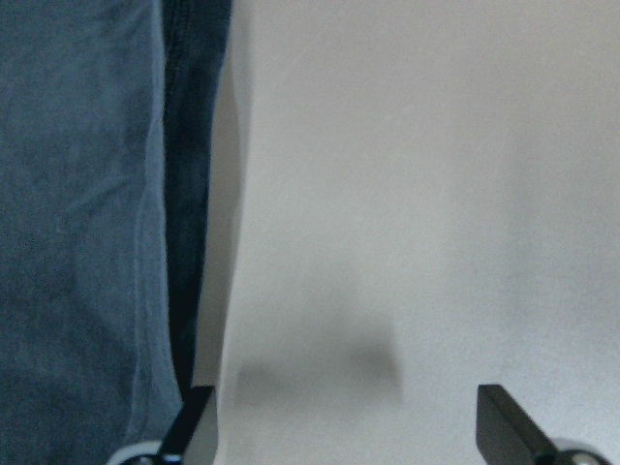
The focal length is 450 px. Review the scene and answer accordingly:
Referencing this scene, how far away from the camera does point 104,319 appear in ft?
0.523

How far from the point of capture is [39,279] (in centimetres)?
15.9

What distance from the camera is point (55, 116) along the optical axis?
0.168 m

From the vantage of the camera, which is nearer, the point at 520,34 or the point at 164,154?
the point at 164,154

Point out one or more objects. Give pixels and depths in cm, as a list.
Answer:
- doubled hem [193, 195]: 17.0 cm

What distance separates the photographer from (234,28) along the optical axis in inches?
7.30

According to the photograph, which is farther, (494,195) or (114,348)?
(494,195)

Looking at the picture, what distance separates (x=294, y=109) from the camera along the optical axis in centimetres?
18.0

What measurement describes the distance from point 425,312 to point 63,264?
135 mm

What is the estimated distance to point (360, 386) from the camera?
167 mm

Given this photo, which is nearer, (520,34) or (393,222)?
(393,222)

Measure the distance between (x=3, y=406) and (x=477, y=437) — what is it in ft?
0.510

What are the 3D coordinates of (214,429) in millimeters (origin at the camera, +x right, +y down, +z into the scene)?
(-29, 59, 133)

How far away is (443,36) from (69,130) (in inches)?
6.21

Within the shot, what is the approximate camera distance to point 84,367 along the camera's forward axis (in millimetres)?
156

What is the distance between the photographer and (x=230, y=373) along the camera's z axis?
161 mm

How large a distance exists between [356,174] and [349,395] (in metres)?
0.084

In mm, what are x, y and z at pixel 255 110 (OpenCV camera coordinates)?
(-22, -48, 178)
